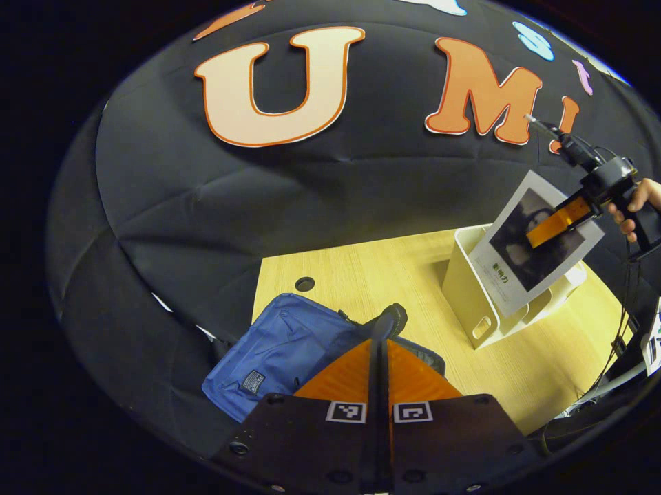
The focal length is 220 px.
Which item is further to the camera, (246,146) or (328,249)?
(328,249)

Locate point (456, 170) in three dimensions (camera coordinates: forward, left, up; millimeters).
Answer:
(477, -319, 238)

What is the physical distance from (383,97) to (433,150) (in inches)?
7.78

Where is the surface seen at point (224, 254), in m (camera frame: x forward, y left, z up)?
(0.630, 0.331, -0.022)

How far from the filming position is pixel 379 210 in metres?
0.59

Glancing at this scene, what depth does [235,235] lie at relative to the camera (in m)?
0.60

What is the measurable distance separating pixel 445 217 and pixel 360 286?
367 millimetres

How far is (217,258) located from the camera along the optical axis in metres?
0.62

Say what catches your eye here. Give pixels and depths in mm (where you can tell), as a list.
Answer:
- blue schoolbag (281, 350): 352 mm
- book (536, 245)
- white bookshelf (476, 295): 350 mm
- wooden table (374, 275): 598 mm

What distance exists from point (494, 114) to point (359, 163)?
358 millimetres

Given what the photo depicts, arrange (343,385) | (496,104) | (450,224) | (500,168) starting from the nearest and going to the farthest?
(343,385) → (496,104) → (500,168) → (450,224)

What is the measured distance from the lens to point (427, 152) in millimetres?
438

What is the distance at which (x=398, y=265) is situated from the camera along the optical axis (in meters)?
0.61

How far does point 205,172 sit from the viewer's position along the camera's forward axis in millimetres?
416

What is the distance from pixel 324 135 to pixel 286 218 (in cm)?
27.4

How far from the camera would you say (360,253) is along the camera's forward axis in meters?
0.68

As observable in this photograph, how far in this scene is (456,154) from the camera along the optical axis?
43.6cm

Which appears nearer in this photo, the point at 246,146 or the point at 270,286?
the point at 246,146
